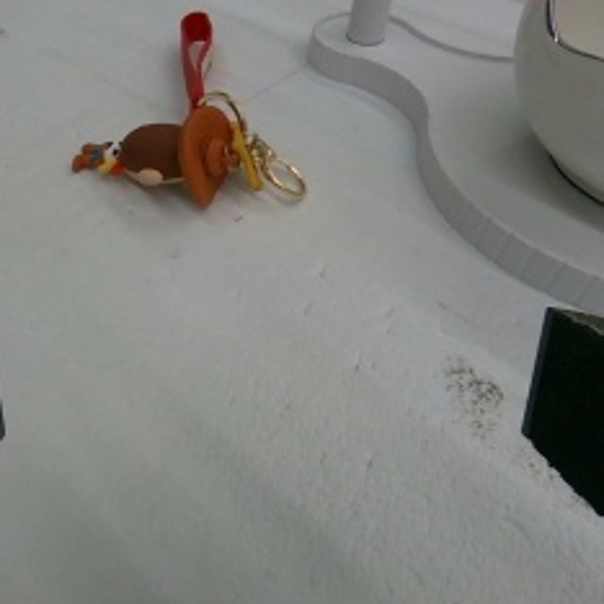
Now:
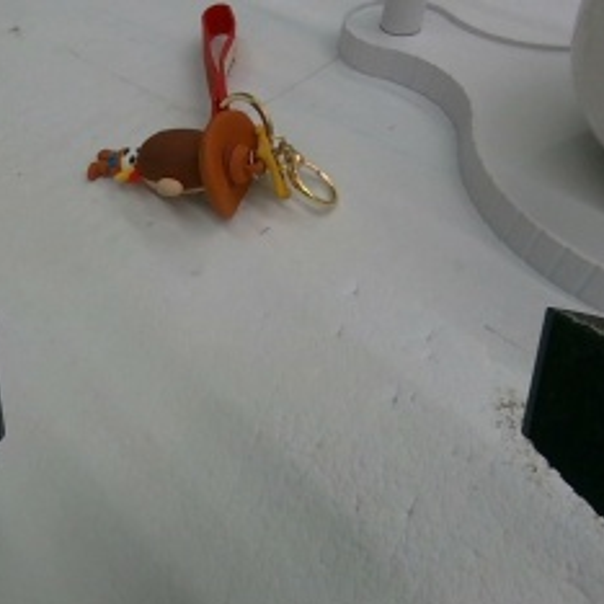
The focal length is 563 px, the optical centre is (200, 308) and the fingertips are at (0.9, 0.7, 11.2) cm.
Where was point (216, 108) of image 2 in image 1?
[194, 106]
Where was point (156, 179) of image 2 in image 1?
[137, 169]
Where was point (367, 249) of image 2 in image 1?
[333, 235]
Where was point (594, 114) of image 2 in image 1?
[536, 118]
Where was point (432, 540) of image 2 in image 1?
[388, 487]
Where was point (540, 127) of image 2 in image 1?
[489, 129]
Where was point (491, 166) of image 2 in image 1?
[445, 163]
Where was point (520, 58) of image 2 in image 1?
[470, 67]
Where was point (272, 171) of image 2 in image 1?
[245, 164]
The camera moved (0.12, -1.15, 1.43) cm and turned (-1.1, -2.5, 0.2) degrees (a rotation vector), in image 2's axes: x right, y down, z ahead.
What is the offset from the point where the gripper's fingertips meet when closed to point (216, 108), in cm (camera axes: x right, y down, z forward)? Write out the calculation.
Same point in image 1: (194, 106)
Lens distortion: small
Corrected for the turn = (194, 106) rotated by (1.1, 2.5, -0.2) degrees = (218, 94)
Shift in y = 94 - 108 = -14 px
Pixels from centre = 94 - 308 = -214 px
Depth = (focal length * move down - pixels from centre * move ahead) / shift = (563 * (-1.15) - (-214) * 1.43) / (-14) = (-647.45 - (-306.02)) / (-14) = -341.43 / (-14) = 24.4 cm
Right of the camera = (x - centre x) * depth / focal length = (216 - 200) * 24.4 / 563 = 0.7 cm
Down from the camera = (y - centre y) * depth / focal length = (108 - 308) * 24.4 / 563 = -8.7 cm
Offset = (right, down, depth) - fingertips = (0.7, -8.7, 24.4) - (0.9, 0.7, 11.2) = (-0.2, -9.4, 13.2) cm
Is that point where the fingertips would close? no
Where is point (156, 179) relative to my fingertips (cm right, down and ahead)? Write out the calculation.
Same point in image 1: (137, 169)
Lens distortion: small
Corrected for the turn = (137, 169) rotated by (1.1, 2.5, -0.2) degrees = (161, 158)
Shift in y = 158 - 179 = -21 px
Pixels from centre = 158 - 308 = -150 px
Depth = (focal length * move down - pixels from centre * move ahead) / shift = (563 * (-1.15) - (-150) * 1.43) / (-21) = (-647.45 - (-214.5)) / (-21) = -432.95 / (-21) = 20.6 cm
Right of the camera = (x - centre x) * depth / focal length = (156 - 200) * 20.6 / 563 = -1.6 cm
Down from the camera = (y - centre y) * depth / focal length = (179 - 308) * 20.6 / 563 = -4.7 cm
Offset = (right, down, depth) - fingertips = (-1.6, -4.7, 20.6) - (0.9, 0.7, 11.2) = (-2.5, -5.4, 9.4) cm
Is that point where the fingertips would close? no
